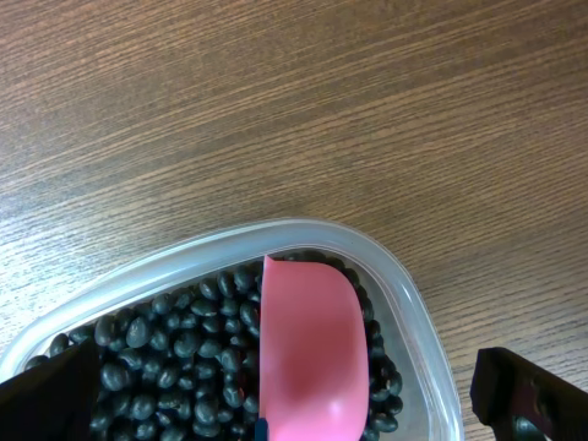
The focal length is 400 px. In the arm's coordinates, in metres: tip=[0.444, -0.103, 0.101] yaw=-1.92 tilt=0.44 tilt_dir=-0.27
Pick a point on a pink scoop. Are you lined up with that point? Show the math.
Pink scoop: pixel (314, 392)
Going straight down, the gripper lands at: (296, 326)
Gap right in the image ≈ 0.006 m
Gap up in the image ≈ -0.020 m
Image right, in the arm's axes = (cos(yaw), sin(yaw)) = (cos(-1.92), sin(-1.92)) = (-0.342, -0.940)
Image up, in the arm's axes = (-sin(yaw), cos(yaw)) = (0.940, -0.342)
Move = gap right × image right + gap up × image up = 0.006 × (-0.342, -0.940) + (-0.020) × (0.940, -0.342) = (-0.021, 0.001) m
Target = tip + move = (0.444, -0.103) + (-0.021, 0.001) = (0.423, -0.102) m
Distance to move = √((-0.021)² + 0.001²) = 0.021 m
Lined up (within 0.02 m)? 0.021 ≥ 0.02, so no
